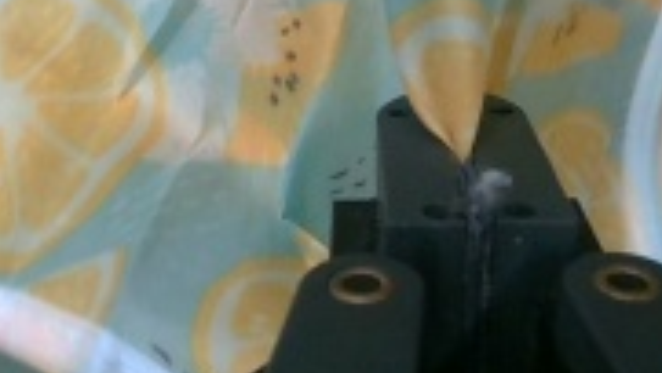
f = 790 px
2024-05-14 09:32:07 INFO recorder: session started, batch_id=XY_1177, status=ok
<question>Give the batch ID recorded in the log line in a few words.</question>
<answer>XY_1177</answer>
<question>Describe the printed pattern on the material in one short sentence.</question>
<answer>It has yellow-orange citrus slices on a blue-green background.</answer>
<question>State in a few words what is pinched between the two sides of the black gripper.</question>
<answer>a fold of the patterned material</answer>
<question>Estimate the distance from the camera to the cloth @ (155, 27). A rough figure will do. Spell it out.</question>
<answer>Eight inches.</answer>
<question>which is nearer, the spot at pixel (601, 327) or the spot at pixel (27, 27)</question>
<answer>The spot at pixel (601, 327).</answer>
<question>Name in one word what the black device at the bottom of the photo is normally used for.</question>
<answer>gripping</answer>
